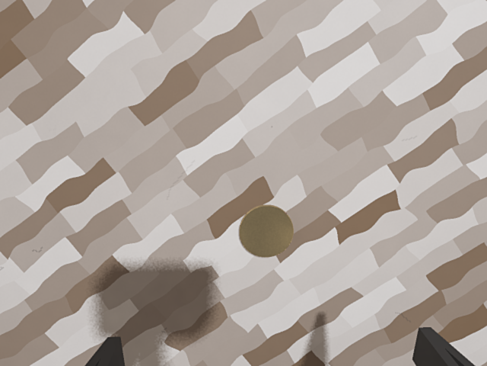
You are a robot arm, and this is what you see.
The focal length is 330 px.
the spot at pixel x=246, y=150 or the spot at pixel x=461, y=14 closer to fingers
The spot at pixel x=246, y=150.
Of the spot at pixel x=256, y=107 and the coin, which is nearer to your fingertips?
The coin.
